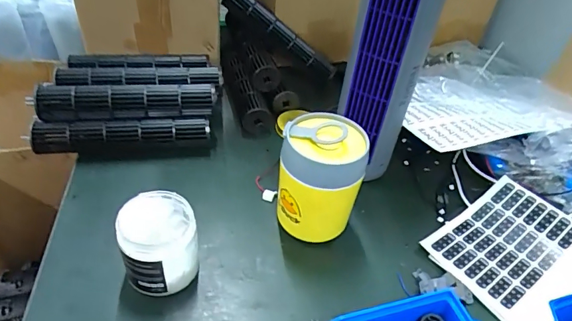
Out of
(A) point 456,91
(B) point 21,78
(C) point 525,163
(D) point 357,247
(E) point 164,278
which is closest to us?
(E) point 164,278

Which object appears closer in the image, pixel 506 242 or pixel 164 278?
pixel 164 278

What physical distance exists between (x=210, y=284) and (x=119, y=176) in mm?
215

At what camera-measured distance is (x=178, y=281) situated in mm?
416

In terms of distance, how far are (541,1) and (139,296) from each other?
3.034 feet

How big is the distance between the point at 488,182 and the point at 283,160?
32.3 centimetres

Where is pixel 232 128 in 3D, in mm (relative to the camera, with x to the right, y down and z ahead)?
(-85, -50, 656)

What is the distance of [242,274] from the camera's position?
447mm

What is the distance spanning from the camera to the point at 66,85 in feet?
1.850

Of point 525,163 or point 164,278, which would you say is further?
point 525,163

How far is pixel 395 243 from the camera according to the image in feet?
1.654

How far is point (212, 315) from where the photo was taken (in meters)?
0.413

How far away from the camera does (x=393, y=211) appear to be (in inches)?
21.28

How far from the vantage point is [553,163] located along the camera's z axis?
553 millimetres

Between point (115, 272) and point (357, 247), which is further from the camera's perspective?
point (357, 247)

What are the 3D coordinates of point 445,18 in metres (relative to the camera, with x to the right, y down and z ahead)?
(0.344, -0.305, 0.886)

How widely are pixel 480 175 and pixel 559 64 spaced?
1.216 ft

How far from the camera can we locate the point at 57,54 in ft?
3.854

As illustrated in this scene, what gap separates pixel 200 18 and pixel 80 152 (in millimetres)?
493

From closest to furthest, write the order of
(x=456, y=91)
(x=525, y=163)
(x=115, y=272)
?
(x=115, y=272), (x=525, y=163), (x=456, y=91)

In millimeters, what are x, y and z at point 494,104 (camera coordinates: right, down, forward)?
(325, -87, 640)

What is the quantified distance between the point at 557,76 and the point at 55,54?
125.1 cm

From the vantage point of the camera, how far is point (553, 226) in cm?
51.8
